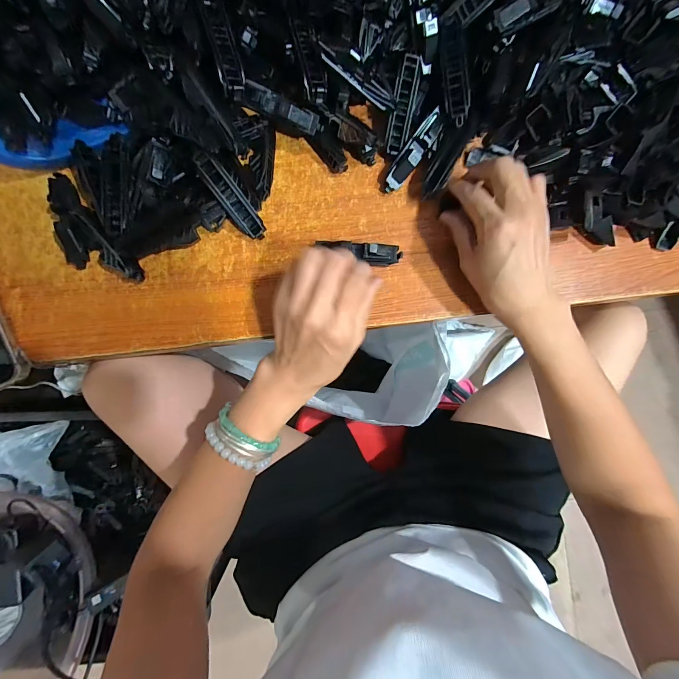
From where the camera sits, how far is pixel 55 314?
284 millimetres

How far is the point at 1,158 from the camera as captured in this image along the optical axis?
0.833ft

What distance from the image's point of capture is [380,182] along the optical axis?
0.992 feet

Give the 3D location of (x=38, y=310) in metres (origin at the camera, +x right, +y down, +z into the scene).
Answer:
(-0.265, -0.025, 0.284)

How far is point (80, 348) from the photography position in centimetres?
28.1

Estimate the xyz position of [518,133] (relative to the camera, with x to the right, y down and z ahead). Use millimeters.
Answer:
(160, -183, 287)

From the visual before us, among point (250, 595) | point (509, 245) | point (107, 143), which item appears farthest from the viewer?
point (250, 595)

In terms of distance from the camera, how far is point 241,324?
0.956 feet

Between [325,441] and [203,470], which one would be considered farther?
[325,441]

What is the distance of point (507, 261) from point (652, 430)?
3.710 feet

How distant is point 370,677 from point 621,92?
444 mm

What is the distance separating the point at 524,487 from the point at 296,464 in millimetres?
348

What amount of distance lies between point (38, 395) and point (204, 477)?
629 mm

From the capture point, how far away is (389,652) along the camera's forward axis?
0.570 ft

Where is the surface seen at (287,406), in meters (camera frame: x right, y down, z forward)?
(-0.043, 0.055, 0.267)

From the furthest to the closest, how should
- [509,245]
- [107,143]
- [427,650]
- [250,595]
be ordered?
[250,595]
[107,143]
[509,245]
[427,650]

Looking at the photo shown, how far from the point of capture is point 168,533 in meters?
0.26

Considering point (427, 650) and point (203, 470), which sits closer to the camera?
point (427, 650)

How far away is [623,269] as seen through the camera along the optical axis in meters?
0.31

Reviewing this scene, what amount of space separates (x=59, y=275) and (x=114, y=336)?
2.86 inches

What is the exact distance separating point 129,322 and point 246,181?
0.16m

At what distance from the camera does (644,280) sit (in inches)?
11.97

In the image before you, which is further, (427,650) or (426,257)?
(426,257)
